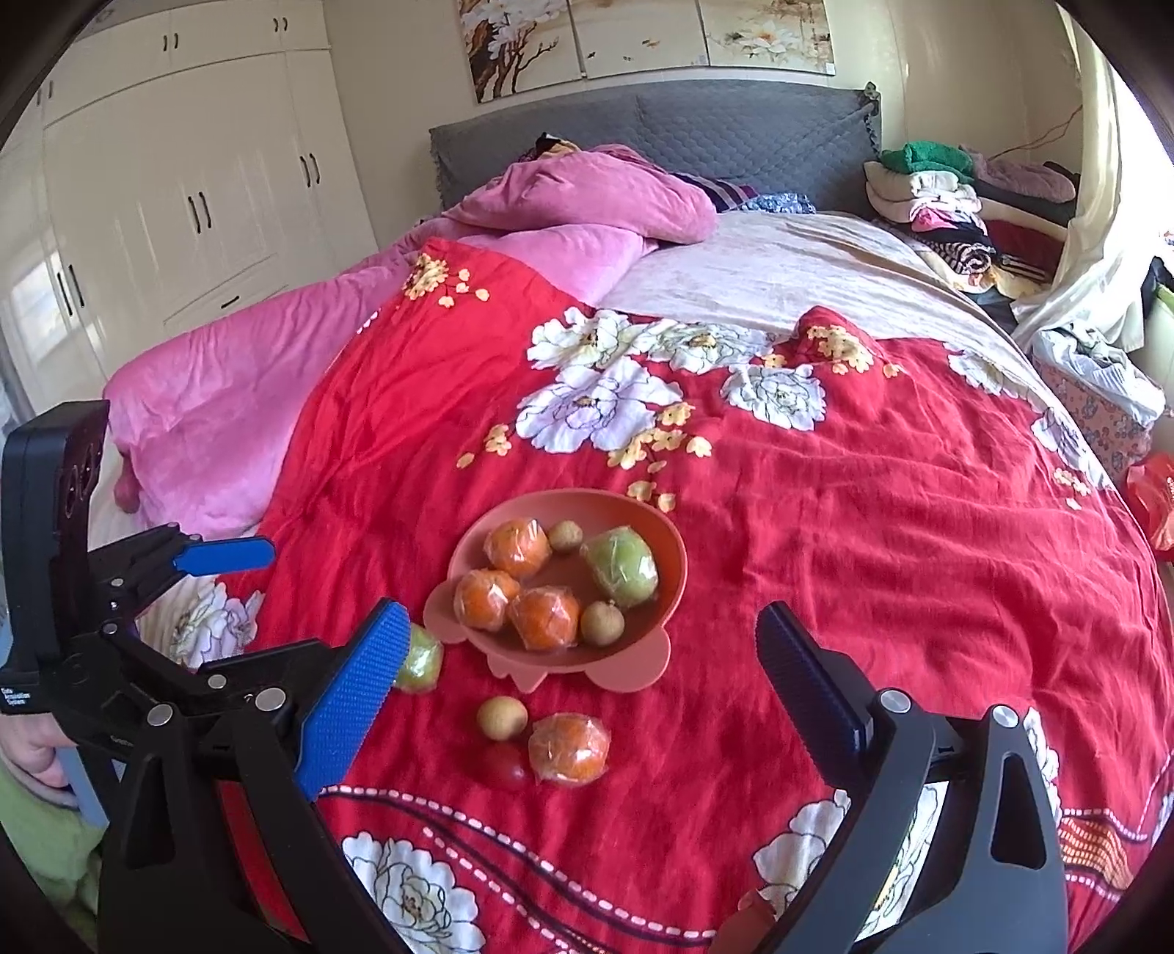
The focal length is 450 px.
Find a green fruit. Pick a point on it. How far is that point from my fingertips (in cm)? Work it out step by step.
Where the fingertips would meet: at (585, 606), depth: about 12.9 cm
Green fruit: at (621, 561), depth: about 25.4 cm
Ahead = object depth - fingertip depth = 25.4 - 12.9 = 12.5 cm
Right of the fingertips: about 2.2 cm
Down from the fingertips: about 0.9 cm
Straight-line distance = sqrt(ahead^2 + right^2 + down^2) = sqrt(12.5^2 + 2.2^2 + 0.9^2) = 12.7 cm
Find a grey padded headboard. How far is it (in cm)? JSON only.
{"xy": [764, 133], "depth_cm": 134.2}
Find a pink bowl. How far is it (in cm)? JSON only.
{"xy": [629, 664], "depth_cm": 22.3}
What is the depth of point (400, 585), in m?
0.302
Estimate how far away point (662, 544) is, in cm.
27.8
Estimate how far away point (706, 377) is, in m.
0.430
